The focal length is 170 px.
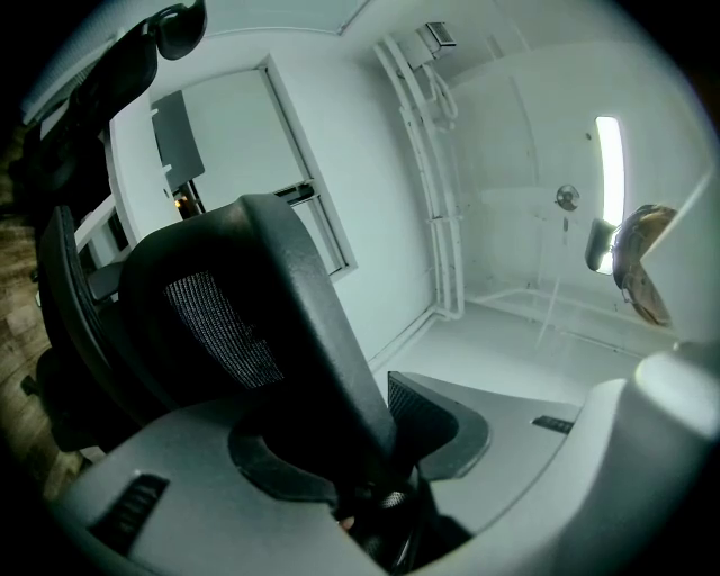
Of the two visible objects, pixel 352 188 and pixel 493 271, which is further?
pixel 493 271

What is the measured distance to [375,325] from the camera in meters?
1.734

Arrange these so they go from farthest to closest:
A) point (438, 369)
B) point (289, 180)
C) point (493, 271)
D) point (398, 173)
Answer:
point (493, 271)
point (438, 369)
point (398, 173)
point (289, 180)

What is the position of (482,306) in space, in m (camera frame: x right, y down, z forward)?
(1.885, 0.261, 2.293)

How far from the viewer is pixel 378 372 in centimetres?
185.5

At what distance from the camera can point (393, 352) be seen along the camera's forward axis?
1.958 meters

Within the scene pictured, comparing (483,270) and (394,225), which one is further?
(483,270)

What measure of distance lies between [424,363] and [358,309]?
1.081 metres

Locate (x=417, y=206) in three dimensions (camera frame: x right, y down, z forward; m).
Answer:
(0.663, -0.948, 1.771)

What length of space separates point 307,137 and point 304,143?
58mm

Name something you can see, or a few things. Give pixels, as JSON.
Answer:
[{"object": "office chair", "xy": [271, 294]}]

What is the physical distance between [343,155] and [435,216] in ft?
3.531

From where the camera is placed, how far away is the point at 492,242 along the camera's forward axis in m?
1.867

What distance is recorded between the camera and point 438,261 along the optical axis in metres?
1.888

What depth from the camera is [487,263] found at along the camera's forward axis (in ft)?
6.751

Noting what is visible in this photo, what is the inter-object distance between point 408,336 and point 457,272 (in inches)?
38.23

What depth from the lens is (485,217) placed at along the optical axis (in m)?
1.763

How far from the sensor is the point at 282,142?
3.322 feet
